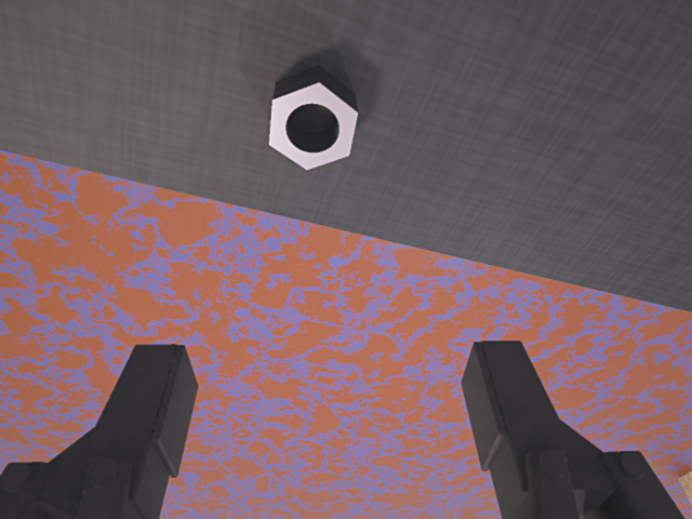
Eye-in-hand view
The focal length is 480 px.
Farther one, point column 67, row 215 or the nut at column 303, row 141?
Point column 67, row 215
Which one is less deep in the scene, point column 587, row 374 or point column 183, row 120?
Point column 183, row 120
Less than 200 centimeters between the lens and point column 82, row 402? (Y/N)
Y
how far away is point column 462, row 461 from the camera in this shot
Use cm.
Around 189.8 centimeters
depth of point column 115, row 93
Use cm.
Around 19.0 centimeters
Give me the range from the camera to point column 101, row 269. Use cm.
Around 112.5 centimeters
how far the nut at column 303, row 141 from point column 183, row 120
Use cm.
Around 5.1 centimeters
